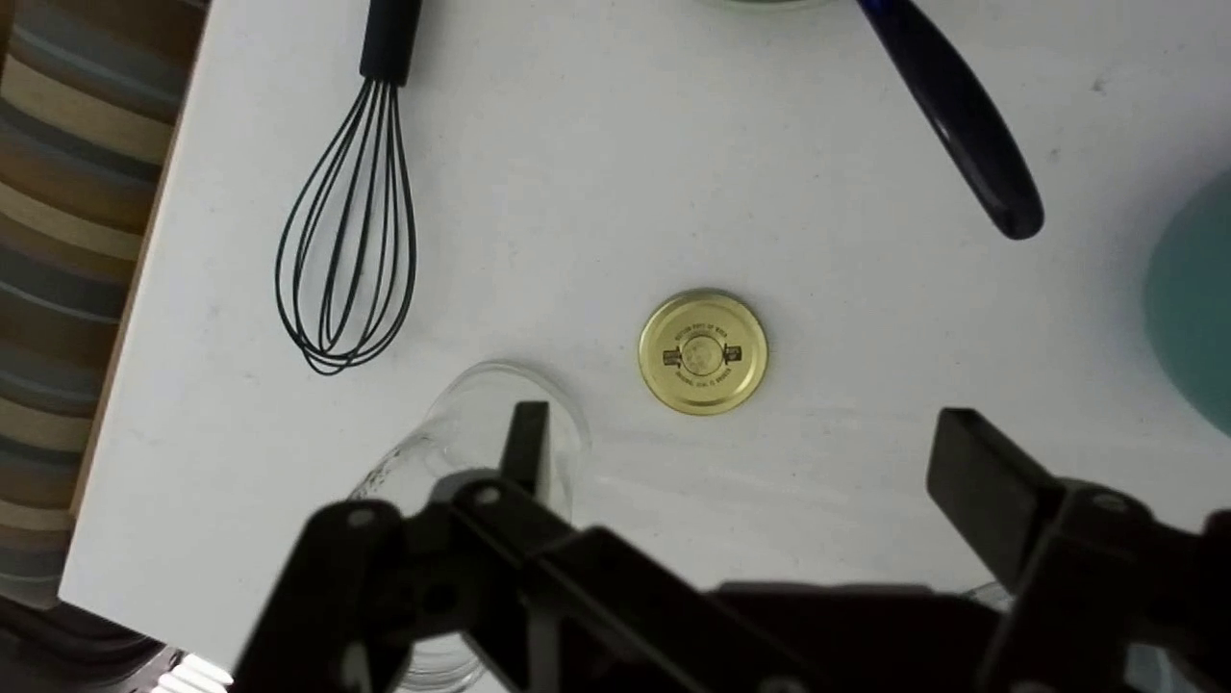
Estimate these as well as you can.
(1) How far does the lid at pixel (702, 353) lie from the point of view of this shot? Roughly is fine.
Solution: approximately 14 inches
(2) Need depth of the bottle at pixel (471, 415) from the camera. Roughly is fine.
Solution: approximately 14 inches
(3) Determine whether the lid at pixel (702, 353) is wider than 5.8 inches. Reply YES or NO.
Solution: NO
